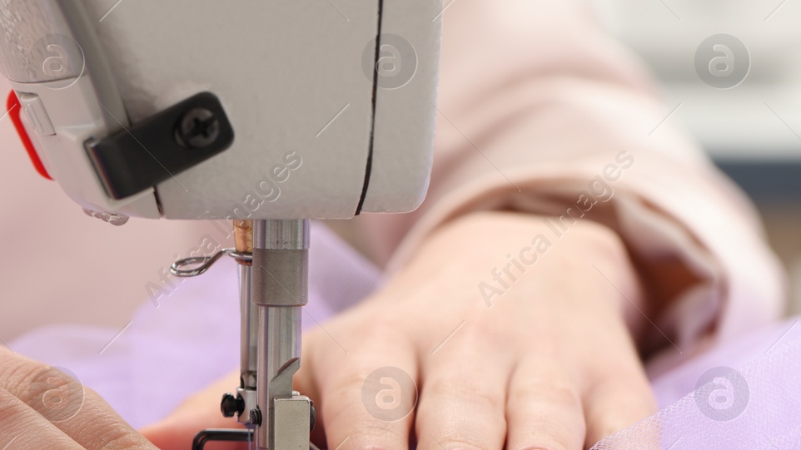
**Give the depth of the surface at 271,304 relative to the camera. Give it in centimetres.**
40.9 centimetres

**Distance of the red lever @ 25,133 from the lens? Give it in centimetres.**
42.2 centimetres

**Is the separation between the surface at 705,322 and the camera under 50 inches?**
yes

